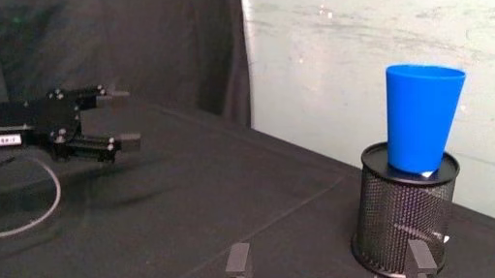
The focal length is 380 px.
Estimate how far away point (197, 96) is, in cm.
98.4
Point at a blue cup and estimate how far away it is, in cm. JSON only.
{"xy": [422, 92], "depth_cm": 28.8}
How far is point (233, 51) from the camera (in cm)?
103.2
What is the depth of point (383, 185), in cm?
31.5
